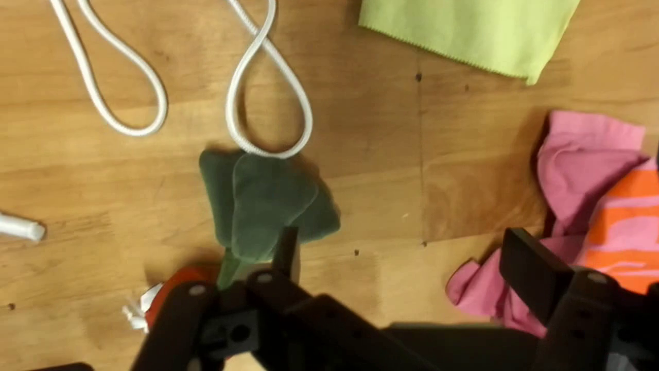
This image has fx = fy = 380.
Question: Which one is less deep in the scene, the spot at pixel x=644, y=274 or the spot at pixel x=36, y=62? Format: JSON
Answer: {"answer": "spot at pixel x=36, y=62"}

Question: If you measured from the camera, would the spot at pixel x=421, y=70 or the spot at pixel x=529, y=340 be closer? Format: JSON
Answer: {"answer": "spot at pixel x=529, y=340"}

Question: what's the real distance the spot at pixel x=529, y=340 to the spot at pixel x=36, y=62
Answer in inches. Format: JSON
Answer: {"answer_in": 13}

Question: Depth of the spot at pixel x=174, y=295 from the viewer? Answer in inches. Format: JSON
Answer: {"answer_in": 4}

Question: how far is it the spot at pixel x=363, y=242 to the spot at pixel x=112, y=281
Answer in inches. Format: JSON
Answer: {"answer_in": 9}

